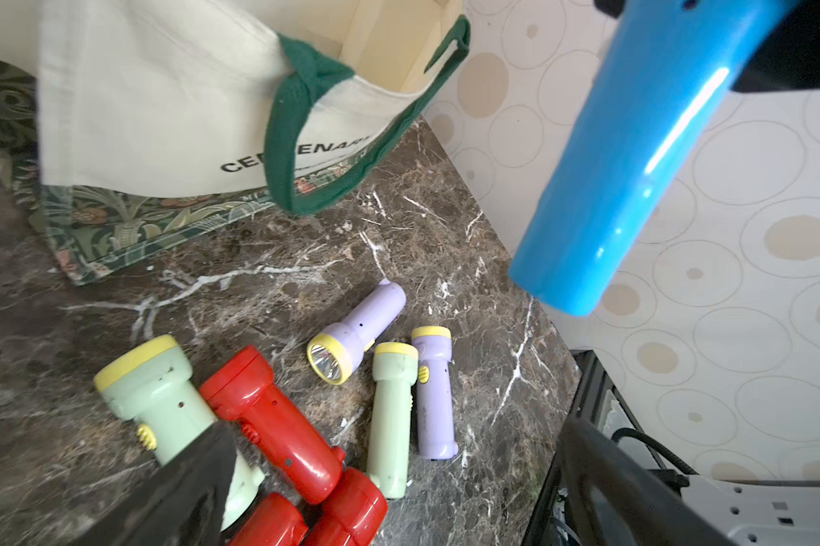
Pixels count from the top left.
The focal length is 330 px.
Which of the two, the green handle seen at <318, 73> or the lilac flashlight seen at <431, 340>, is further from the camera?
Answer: the lilac flashlight
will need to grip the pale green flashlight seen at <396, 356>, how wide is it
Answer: around 4 cm
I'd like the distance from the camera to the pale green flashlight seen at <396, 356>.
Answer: around 32 cm
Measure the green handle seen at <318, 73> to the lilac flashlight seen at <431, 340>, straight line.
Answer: around 28 cm
